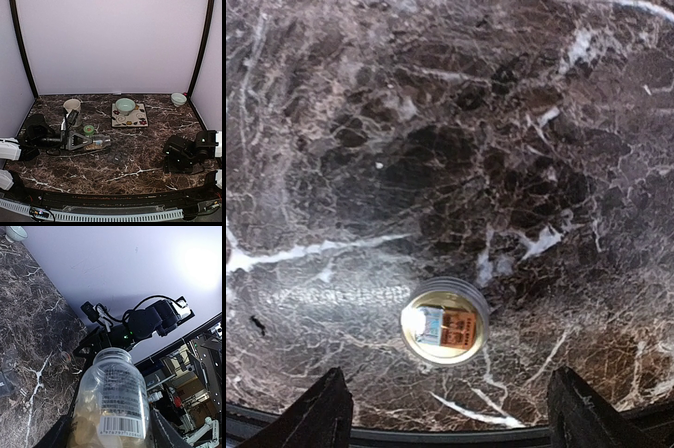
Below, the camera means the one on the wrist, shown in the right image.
In the pointing direction, the distance still to close between the jaws and the small round ribbed-rim bottle cap at pixel [445, 332] is four centimetres.
